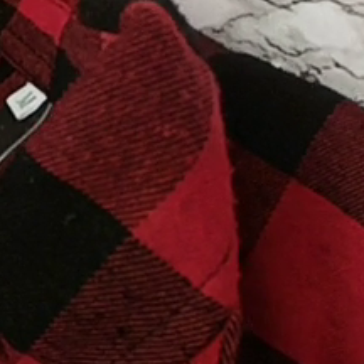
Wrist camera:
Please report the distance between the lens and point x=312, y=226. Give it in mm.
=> The depth is 147mm.
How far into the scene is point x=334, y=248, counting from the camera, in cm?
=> Roughly 14.4cm from the viewpoint.
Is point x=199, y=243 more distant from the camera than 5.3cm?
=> yes
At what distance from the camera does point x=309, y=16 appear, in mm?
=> 171mm.
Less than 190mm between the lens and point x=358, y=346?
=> yes
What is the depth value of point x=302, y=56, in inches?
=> I'd estimate 6.7in.
